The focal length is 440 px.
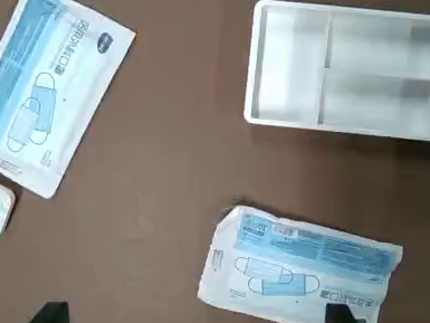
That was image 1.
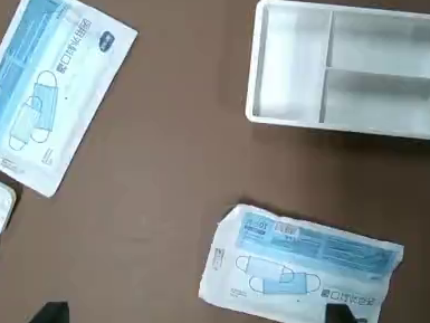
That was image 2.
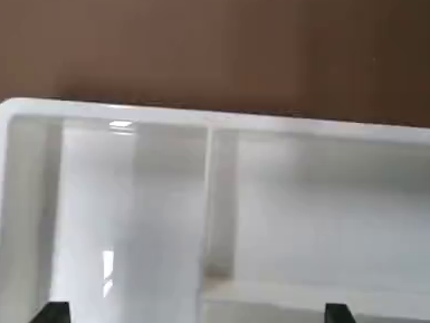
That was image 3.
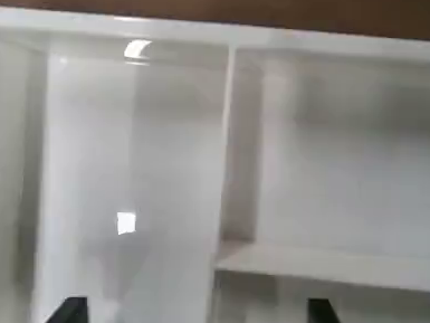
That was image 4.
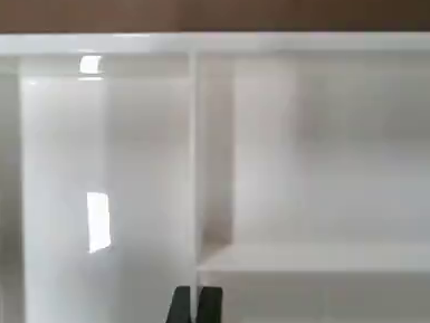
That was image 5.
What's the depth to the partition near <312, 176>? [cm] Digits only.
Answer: 16.2
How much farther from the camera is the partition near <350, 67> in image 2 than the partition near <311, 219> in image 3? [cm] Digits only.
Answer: 34.4
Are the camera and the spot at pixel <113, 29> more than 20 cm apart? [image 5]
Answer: Yes
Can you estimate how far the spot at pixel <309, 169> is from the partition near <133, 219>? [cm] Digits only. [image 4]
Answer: 6.9
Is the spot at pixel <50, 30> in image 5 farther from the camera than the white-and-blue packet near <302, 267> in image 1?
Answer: No
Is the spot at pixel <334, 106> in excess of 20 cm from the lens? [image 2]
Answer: Yes
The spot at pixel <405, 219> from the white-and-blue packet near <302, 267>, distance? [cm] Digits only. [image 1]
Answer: 14.8
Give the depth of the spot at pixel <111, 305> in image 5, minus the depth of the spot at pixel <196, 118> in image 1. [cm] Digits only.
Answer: -39.1
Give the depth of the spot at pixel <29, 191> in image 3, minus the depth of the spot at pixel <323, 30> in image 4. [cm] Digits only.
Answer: 3.2
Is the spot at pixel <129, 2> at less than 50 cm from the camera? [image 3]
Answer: Yes
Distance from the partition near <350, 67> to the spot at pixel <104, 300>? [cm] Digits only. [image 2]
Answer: 45.0
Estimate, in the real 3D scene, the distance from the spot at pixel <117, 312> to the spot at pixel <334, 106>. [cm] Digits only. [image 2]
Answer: 40.2
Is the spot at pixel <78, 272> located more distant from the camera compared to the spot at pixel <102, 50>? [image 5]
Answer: Yes
